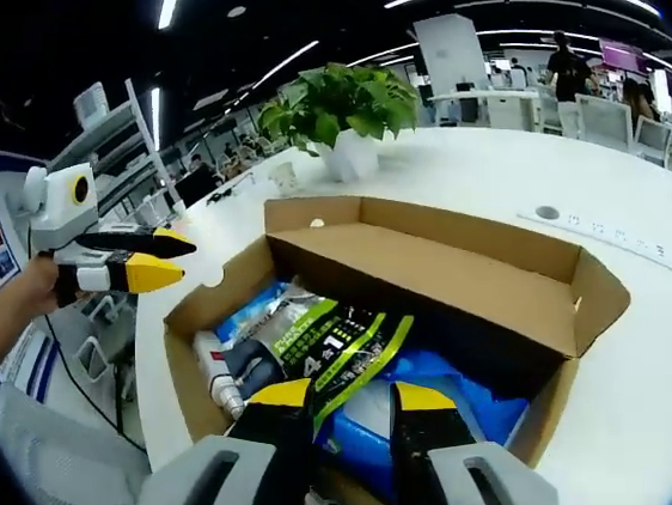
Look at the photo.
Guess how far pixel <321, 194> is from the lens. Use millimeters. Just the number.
595
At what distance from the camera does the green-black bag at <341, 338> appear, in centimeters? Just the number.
16.3
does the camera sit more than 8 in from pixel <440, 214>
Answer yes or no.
Yes
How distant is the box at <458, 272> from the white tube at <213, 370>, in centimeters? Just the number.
22.1
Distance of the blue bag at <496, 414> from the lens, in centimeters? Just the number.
9.2
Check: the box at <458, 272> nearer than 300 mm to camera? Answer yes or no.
Yes
